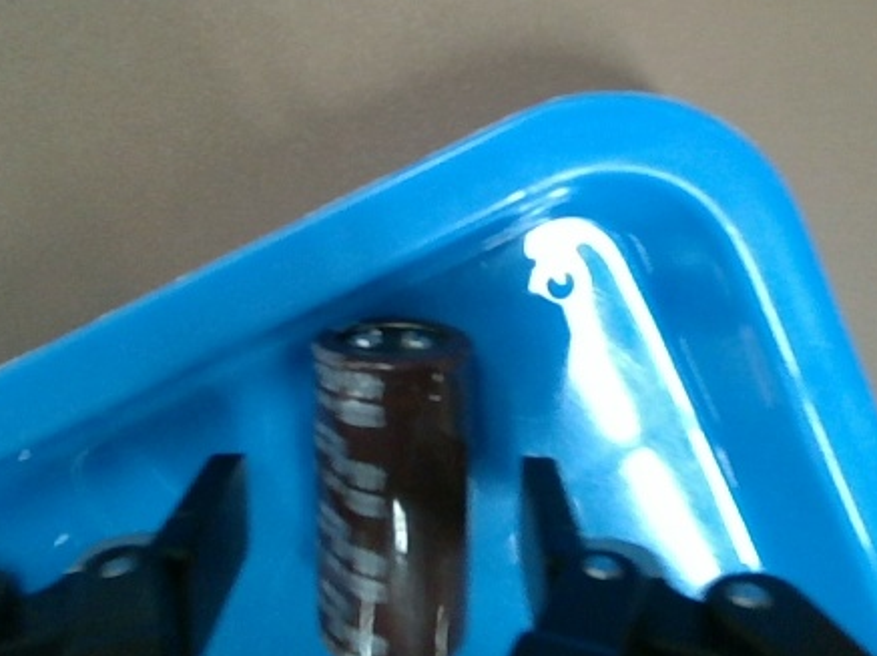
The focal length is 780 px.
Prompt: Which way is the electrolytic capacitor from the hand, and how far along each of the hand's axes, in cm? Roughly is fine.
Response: 0 centimetres right; 2 centimetres up; 3 centimetres back.

